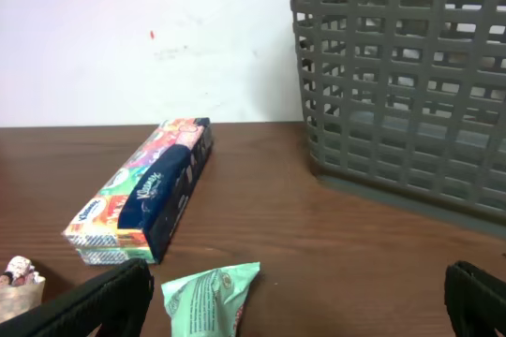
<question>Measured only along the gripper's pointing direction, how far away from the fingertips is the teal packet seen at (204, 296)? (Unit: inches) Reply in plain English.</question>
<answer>The fingertips would draw level with the teal packet seen at (204, 296) after a forward move of 3.3 in.</answer>
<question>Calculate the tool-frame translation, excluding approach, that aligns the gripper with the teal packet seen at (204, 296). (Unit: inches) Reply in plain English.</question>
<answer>To line the gripper up with the teal packet seen at (204, 296) in its own frame, it should move 2.6 in to the left and 4.2 in down.</answer>
